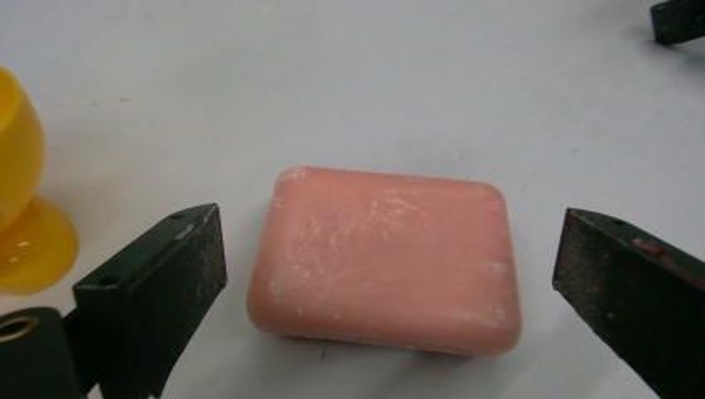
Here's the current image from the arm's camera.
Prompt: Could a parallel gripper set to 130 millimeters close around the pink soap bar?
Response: yep

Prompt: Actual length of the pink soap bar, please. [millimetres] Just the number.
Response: 72

